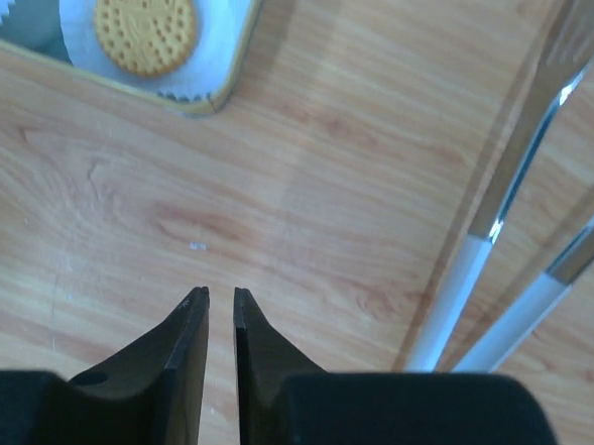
Prompt: The biscuit at x=145, y=36 left of the gripper?
Response: yes

Prompt: Tell me how far into the scene the biscuit at x=145, y=36 sits, measured from the camera. Report lengths in cm. Round it. Tell me briefly.
Response: Maybe 20 centimetres.

